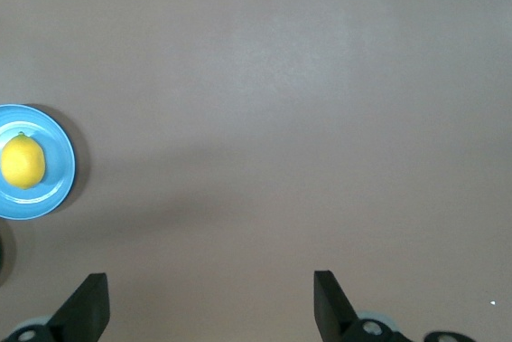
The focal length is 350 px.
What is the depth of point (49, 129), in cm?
59.1
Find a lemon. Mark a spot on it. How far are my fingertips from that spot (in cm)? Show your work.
Where the fingertips would meet: pixel (212, 276), depth ~ 16.4 cm
Lemon: pixel (23, 156), depth ~ 55.0 cm
Forward = object depth - fingertip depth = 55.0 - 16.4 = 38.6 cm
Right of the fingertips ~ -32.6 cm
Down from the fingertips ~ -4.8 cm
Distance = sqrt(forward**2 + right**2 + down**2) = sqrt(38.6**2 + (-32.6)**2 + (-4.8)**2) = 50.8 cm
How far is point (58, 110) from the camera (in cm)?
59.9
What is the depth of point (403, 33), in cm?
59.3
